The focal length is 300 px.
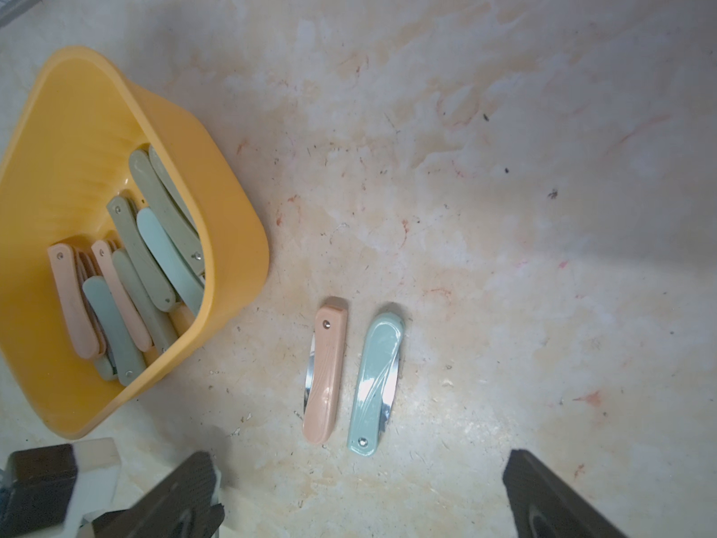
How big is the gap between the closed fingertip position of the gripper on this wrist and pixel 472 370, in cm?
10.7

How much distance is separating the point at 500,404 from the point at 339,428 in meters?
0.113

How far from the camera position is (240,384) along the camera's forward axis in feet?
0.804

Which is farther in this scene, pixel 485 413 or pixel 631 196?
pixel 485 413

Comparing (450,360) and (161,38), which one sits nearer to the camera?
(450,360)

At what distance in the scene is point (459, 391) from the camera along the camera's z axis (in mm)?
181

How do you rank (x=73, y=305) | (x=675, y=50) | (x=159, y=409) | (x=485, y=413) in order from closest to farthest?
(x=675, y=50) < (x=485, y=413) < (x=73, y=305) < (x=159, y=409)

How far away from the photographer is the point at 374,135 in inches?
7.08

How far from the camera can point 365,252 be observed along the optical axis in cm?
19.1

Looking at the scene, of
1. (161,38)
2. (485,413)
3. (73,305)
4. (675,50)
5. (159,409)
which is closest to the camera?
(675,50)

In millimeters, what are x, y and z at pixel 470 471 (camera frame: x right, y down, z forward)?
(71, 120, 185)

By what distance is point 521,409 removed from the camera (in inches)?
6.66

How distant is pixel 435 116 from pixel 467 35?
0.037m

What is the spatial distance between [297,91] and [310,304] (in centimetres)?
12.7

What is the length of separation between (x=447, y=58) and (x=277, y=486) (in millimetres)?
308

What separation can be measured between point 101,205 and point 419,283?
10.72 inches

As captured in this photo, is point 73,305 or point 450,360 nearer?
point 450,360

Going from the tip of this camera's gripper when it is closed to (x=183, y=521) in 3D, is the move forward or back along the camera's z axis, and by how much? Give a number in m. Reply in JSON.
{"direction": "back", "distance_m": 0.018}

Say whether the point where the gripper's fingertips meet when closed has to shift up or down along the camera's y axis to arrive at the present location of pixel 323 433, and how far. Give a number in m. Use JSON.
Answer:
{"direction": "down", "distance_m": 0.055}

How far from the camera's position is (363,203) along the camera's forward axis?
0.615ft

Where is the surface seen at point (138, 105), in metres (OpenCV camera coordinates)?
(-0.110, -0.075, 0.155)

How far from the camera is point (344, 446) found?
0.714 ft

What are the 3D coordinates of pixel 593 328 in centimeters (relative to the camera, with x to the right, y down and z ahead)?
(12.1, 2.9, 15.2)

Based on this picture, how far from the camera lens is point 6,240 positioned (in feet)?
0.775

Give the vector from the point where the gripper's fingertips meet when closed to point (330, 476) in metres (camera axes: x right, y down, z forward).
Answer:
(-0.024, 0.095, 0.133)

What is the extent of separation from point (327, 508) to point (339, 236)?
0.200 m

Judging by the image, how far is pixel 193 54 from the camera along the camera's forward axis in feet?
0.714
